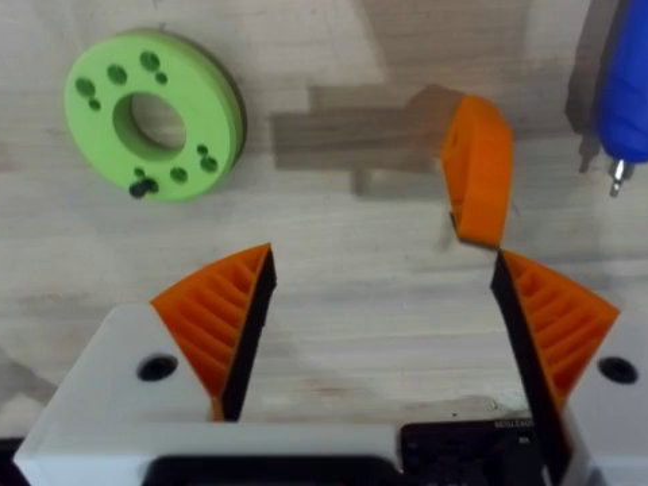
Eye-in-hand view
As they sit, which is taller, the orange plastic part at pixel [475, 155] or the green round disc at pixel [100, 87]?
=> the orange plastic part
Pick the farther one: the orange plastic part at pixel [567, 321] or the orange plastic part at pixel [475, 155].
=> the orange plastic part at pixel [475, 155]
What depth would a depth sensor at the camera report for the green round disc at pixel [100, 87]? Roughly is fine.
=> 25cm
